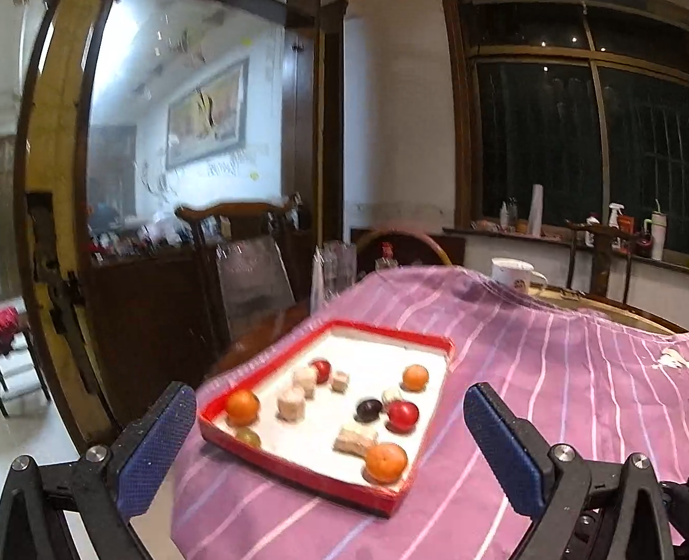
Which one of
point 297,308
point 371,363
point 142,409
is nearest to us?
point 371,363

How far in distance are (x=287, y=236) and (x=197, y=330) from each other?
0.57 meters

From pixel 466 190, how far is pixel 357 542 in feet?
6.10

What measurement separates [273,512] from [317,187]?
5.800 feet

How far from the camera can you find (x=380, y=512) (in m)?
0.19

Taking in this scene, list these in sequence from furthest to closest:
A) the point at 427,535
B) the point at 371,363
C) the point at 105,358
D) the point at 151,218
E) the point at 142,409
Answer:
the point at 151,218, the point at 142,409, the point at 105,358, the point at 371,363, the point at 427,535

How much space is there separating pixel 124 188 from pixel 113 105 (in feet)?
1.23

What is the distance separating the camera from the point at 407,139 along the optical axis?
6.175 ft

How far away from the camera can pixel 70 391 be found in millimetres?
826

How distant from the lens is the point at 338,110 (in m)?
1.83

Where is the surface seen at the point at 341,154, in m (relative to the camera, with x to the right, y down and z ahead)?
(-0.013, -0.798, 1.915)

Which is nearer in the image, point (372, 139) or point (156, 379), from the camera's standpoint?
point (156, 379)

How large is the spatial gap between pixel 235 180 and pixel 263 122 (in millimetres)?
418

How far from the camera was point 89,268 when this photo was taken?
85.5cm

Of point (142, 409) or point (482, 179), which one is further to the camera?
point (482, 179)

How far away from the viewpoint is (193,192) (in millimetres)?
1323

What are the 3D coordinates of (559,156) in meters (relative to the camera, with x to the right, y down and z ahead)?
(1.263, -0.733, 1.446)

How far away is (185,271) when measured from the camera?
44.14 inches

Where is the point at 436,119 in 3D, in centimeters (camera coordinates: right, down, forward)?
(57.8, -100.5, 174.4)

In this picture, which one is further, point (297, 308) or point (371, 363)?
point (297, 308)

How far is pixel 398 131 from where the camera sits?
6.226ft

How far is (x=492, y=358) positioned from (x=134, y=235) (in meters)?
1.35

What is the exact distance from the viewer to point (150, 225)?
3.890 feet
